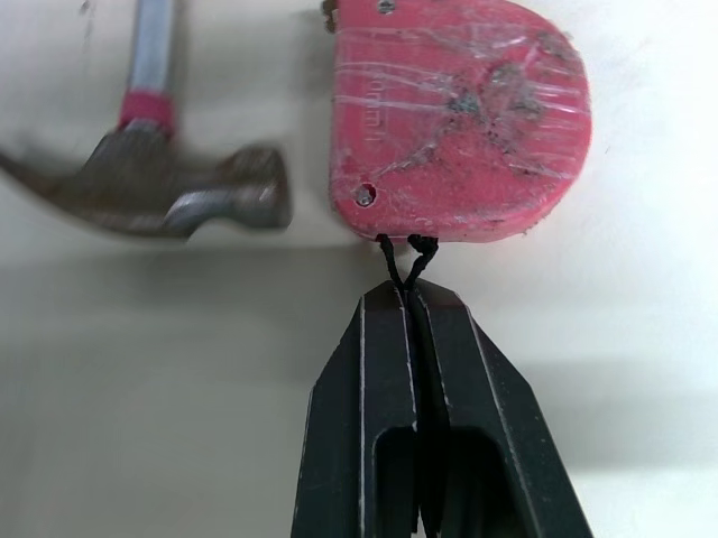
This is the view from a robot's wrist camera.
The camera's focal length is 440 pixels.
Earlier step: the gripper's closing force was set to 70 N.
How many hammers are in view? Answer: There is one hammer in view.
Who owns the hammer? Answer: Can't tell from the photo.
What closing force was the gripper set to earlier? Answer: The gripper's closing force was set to 70 N.
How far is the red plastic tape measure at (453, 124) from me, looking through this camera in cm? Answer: Around 8.6 centimetres.
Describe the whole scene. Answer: A worn red tape measure lies on a pale surface with a claw hammer to its left. Black gripper fingers reach in from the bottom, with a short black cord at their tips next to the tape measure.
